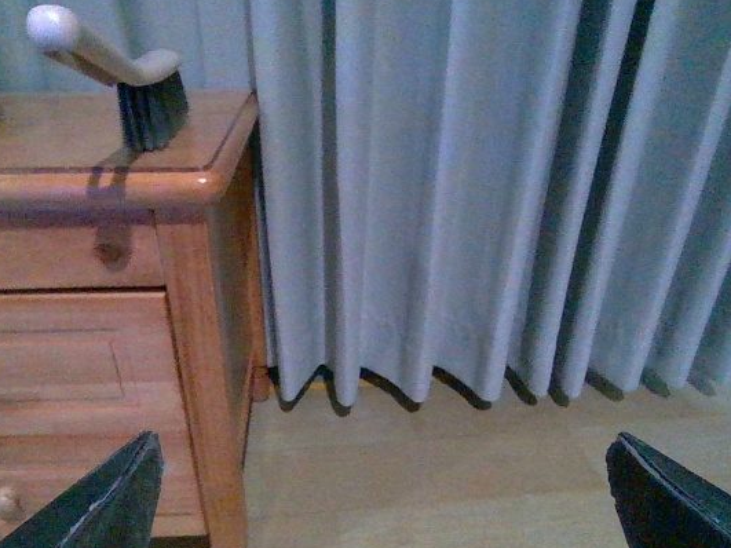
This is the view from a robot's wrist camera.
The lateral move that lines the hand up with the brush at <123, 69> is 16 centimetres left.
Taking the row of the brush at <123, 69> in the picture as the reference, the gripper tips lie below it.
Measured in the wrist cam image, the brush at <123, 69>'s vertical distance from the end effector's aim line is 4 centimetres up.
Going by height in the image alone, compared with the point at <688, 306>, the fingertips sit lower.
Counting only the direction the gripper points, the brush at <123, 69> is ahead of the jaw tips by 36 centimetres.
